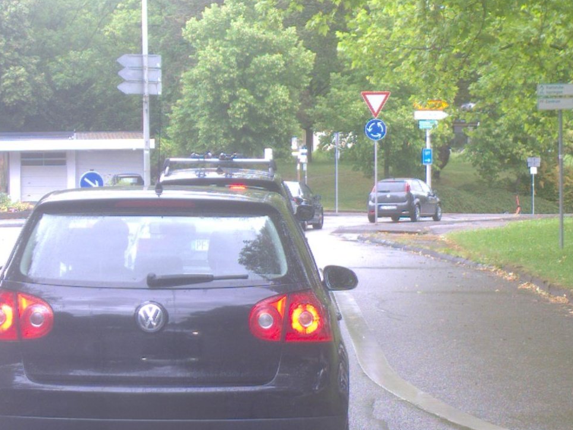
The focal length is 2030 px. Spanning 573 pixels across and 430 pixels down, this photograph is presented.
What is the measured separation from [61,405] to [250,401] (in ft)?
2.55

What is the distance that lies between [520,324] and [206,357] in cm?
1379

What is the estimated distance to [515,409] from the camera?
13767mm

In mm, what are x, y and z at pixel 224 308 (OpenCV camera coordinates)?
(-263, 388, 8529)

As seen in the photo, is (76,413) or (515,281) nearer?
(76,413)

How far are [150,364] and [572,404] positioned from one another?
6.49 m

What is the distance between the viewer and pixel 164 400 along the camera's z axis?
27.3ft

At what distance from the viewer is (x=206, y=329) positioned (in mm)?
8382

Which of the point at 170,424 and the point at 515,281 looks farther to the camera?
the point at 515,281

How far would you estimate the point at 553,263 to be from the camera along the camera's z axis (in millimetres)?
32817

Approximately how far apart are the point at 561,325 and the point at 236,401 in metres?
14.3

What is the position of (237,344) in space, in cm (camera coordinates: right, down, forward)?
(-20, 53, 849)

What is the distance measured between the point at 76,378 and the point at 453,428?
15.5ft

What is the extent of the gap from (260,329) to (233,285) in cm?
170

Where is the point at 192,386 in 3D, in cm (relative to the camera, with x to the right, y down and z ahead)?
(-39, 70, 841)

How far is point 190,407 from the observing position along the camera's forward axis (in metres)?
8.34

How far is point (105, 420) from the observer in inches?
325

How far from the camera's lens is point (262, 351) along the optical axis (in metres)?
8.39

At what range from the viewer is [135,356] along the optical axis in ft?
27.5

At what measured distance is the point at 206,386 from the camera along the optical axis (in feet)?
27.6
